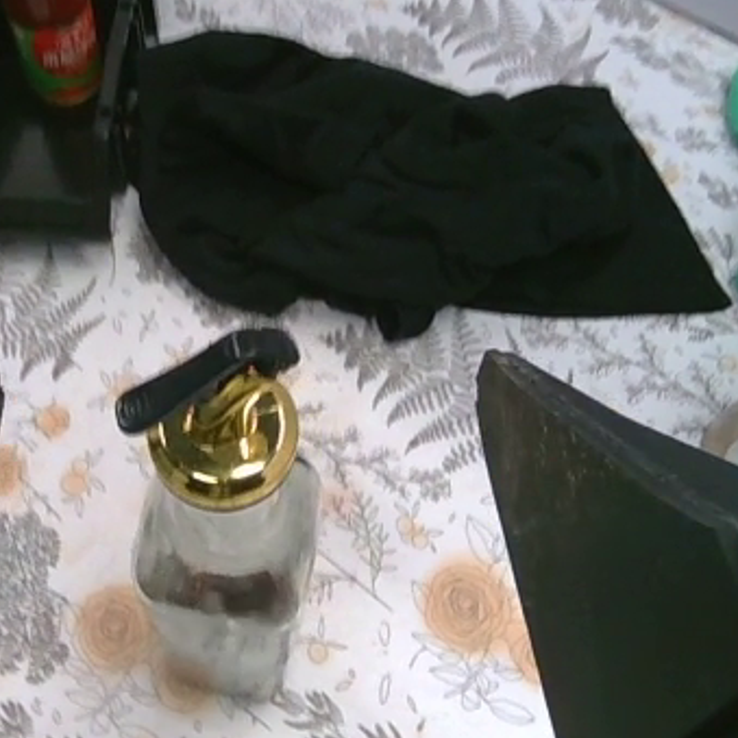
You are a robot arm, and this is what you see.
- Which is more likely to get stuck when fed through a small hole, the bottle at (48, 3) or the black cloth at (366, 188)?
- the black cloth
- If a claw at its widest opening fit the black cloth at (366, 188) with no room to spare, could it pick up the bottle at (48, 3)?
- yes
